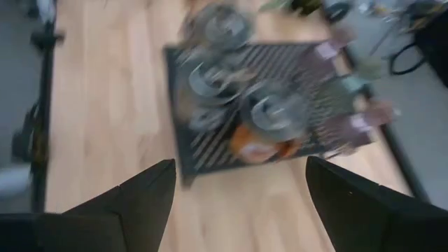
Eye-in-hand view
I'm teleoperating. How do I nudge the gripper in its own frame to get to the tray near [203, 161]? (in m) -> It's 0.037m left, 0.095m down and 0.175m forward in the gripper's frame.
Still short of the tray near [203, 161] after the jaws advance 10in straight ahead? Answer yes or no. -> No.
